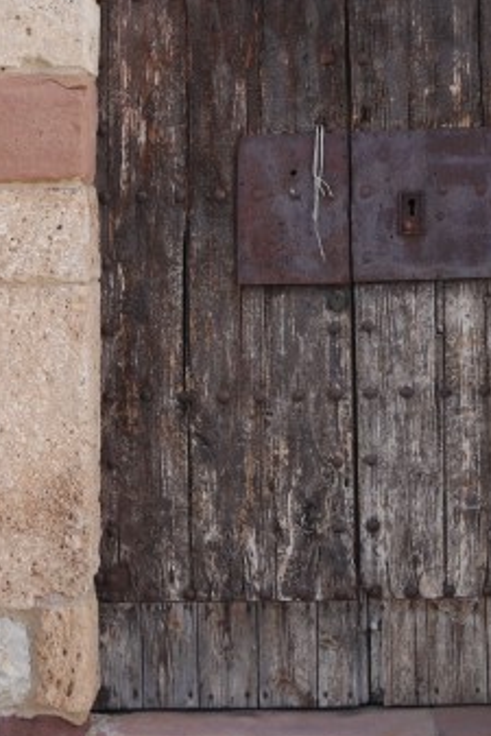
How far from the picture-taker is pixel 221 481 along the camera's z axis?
10.3 ft

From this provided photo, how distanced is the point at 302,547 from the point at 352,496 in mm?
152

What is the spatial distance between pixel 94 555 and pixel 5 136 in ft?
2.85

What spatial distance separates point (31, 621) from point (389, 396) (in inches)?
33.8

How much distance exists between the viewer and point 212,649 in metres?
3.18

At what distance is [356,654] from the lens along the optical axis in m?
3.17

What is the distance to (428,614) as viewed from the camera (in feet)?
10.3

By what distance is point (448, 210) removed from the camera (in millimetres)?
3026

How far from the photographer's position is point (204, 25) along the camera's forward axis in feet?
10.1

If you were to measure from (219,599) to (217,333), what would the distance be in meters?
0.56

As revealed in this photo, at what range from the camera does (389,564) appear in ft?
10.3

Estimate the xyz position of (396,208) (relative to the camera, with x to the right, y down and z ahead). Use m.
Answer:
(0.31, -0.33, 3.03)

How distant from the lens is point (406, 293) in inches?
121

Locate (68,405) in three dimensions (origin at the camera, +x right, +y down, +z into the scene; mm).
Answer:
(-352, 72, 2976)

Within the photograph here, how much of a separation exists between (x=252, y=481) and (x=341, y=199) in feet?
2.06

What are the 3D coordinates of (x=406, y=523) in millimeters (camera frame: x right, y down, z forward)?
(343, 327, 3125)

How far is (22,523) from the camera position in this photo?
300 cm

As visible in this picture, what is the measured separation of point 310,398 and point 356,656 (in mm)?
557
